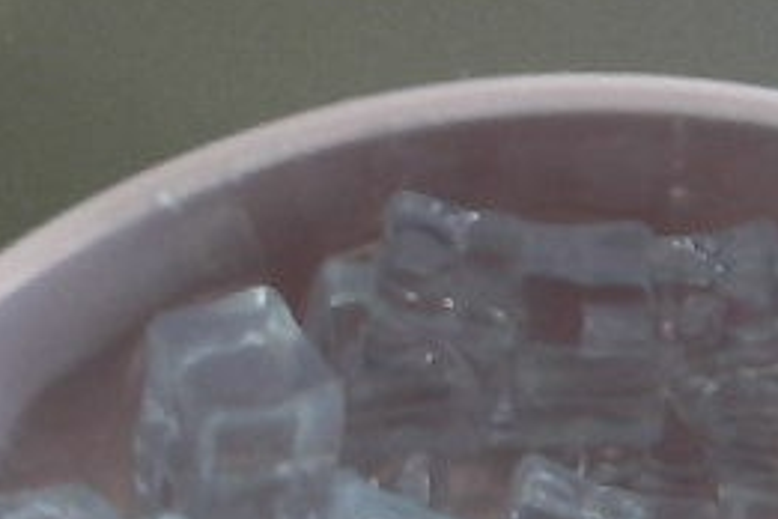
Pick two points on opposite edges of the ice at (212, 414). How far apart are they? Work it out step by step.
Real span: about 2.6 cm
Edges: (141, 407), (340, 429)
Span in the image = sqrt((340 - 141)^2 + (429 - 407)^2) = 200 px
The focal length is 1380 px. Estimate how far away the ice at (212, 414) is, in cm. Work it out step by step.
Distance from the camera = focal length * real span / span in the image = 1380 * 2.6 / 200 = 17.9 cm
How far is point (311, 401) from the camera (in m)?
0.183
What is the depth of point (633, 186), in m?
0.161
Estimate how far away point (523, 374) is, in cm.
18.6
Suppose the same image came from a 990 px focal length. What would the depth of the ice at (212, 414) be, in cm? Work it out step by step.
Distance from the camera = focal length * real span / span in the image = 990 * 2.6 / 200 = 12.9 cm
